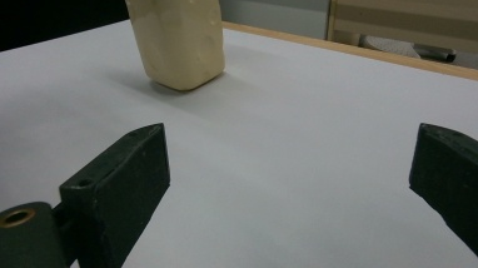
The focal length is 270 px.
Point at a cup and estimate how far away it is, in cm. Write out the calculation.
Location: (178, 34)
Endpoints: (136, 44), (222, 25)
Size in pixels = sqrt((222 - 136)^2 + (44 - 25)^2) = 88 px
Real size ≈ 10.0 cm
Depth = focal length * real size / size in pixels = 270 * 10.0 / 88 = 30.7 cm
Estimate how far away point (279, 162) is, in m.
0.222
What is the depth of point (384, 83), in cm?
33.1
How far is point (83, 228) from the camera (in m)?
0.060
